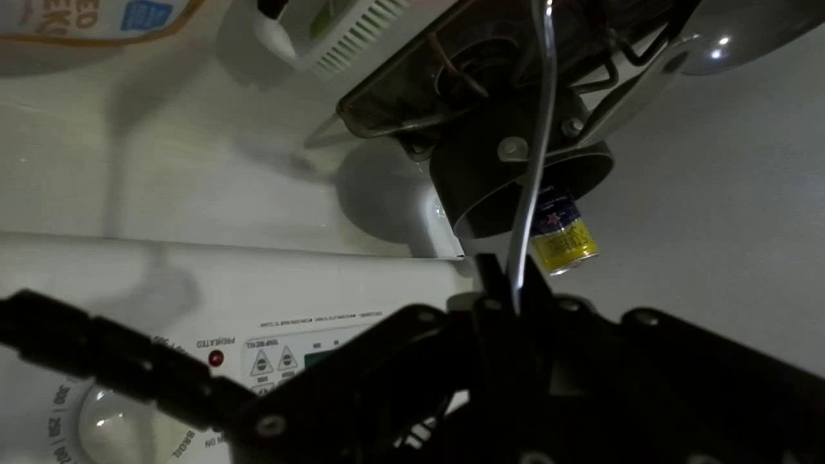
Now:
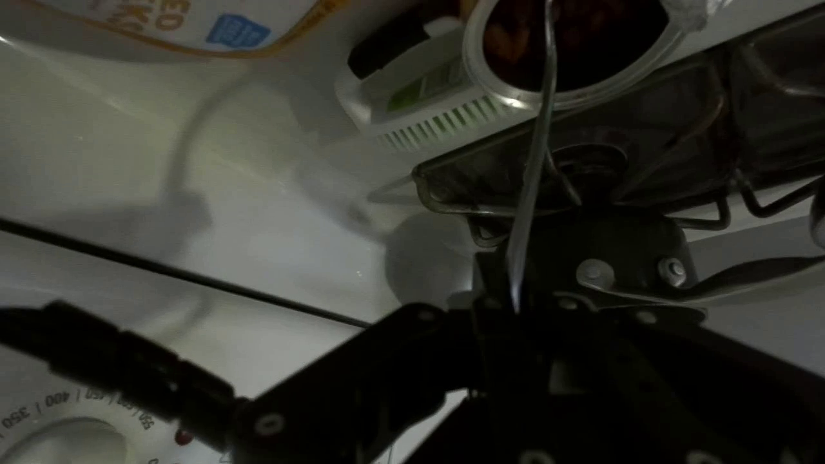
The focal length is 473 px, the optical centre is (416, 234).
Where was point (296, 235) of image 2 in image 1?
[251, 194]
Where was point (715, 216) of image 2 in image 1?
[606, 76]
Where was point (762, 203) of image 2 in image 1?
[638, 54]
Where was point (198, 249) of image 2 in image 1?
[170, 224]
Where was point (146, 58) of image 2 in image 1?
[67, 63]
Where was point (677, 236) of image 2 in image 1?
[576, 102]
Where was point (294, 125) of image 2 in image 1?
[217, 93]
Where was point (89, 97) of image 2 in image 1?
[28, 113]
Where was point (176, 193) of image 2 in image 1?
[133, 180]
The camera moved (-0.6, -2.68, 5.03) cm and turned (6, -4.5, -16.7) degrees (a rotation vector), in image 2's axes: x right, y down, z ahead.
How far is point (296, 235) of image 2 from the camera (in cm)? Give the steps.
Match in image 1: (251, 194)
Lens distortion: small
Without the rotation = (251, 194) rotated by (-6, 4.5, 16.7) degrees = (303, 204)
Parallax in y = 204 − 235 = -31 px
Pixels from centre = 204 − 234 = -30 px
Depth = (focal length × move down − pixels from centre × move ahead) ÷ parallax = (473 × (-2.68) − (-30) × 5.03) ÷ (-31) = (-1267.64 − (-150.9)) ÷ (-31) = -1116.74 ÷ (-31) = 36.0 cm
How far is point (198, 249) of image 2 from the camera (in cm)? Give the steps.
Match in image 1: (170, 224)
Lens distortion: small
Without the rotation = (170, 224) rotated by (-6, 4.5, 16.7) degrees = (221, 210)
Parallax in y = 210 − 249 = -39 px
Pixels from centre = 210 − 234 = -24 px
Depth = (focal length × move down − pixels from centre × move ahead) ÷ parallax = (473 × (-2.68) − (-24) × 5.03) ÷ (-39) = (-1267.64 − (-120.72)) ÷ (-39) = -1146.92 ÷ (-39) = 29.4 cm
